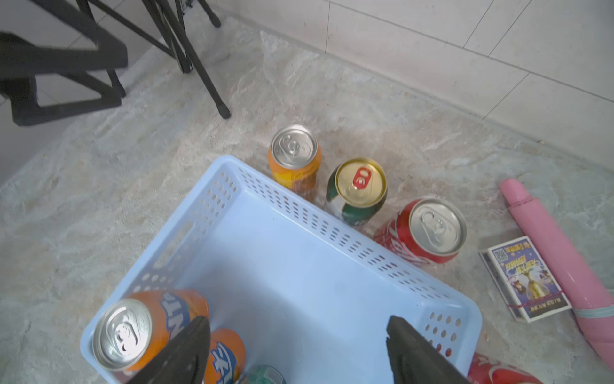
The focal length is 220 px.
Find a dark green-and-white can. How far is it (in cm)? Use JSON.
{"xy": [357, 192], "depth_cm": 23.0}
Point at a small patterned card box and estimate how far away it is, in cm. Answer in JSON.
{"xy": [528, 279], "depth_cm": 27.6}
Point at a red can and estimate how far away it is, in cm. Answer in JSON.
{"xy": [429, 233], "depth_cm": 21.2}
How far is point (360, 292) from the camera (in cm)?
30.0
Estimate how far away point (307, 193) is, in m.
0.332
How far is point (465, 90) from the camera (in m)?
0.362
